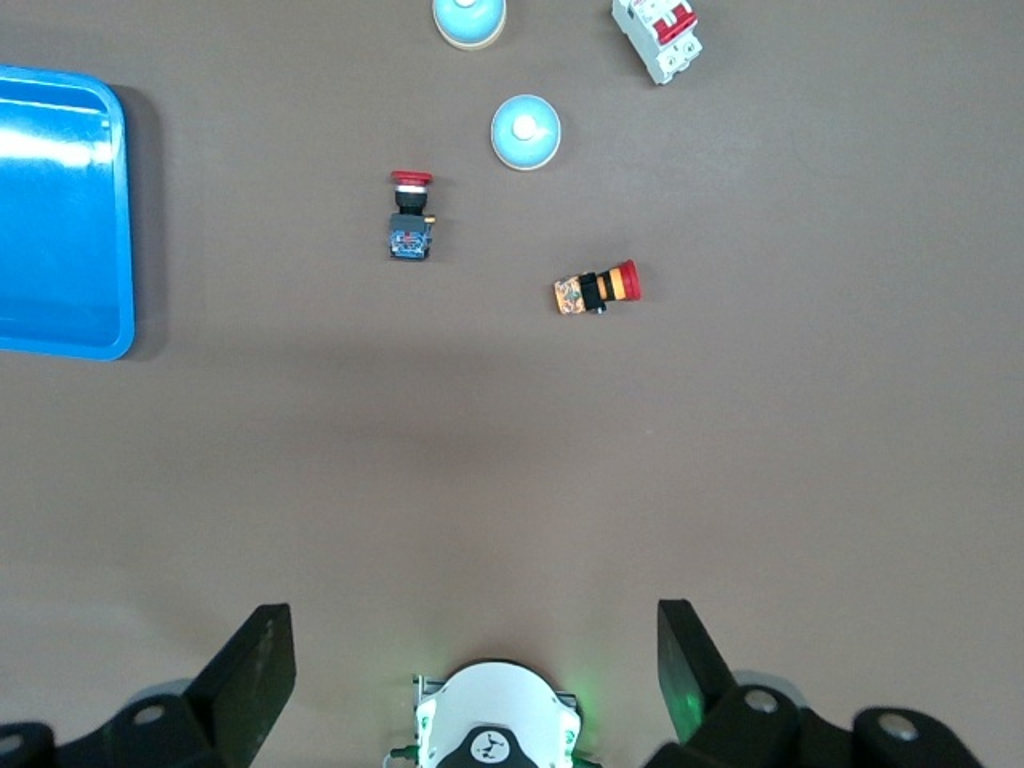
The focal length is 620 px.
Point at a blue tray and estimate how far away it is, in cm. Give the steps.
Location: (66, 232)
Edges: (67, 74), (67, 356)
Span in pixels = 356 - 74 = 282 px
Actual span ≈ 26.0 cm
Depth = focal length * actual span / span in pixels = 620 * 26.0 / 282 = 57.2 cm
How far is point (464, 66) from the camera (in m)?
0.558
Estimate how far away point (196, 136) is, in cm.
58.5
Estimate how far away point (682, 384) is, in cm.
61.4
